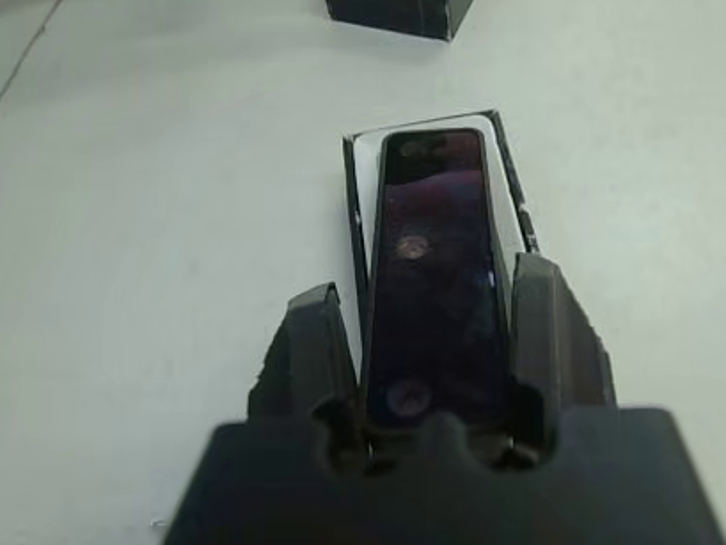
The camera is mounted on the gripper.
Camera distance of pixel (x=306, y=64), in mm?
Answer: 224 mm.
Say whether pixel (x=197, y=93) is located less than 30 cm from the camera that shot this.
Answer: Yes.
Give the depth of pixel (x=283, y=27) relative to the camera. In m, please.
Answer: 0.239 m.
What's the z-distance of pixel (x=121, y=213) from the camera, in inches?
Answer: 8.0 in.
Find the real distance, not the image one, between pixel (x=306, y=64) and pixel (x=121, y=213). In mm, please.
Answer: 91 mm.
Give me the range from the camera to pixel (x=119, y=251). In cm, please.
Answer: 19.6 cm.
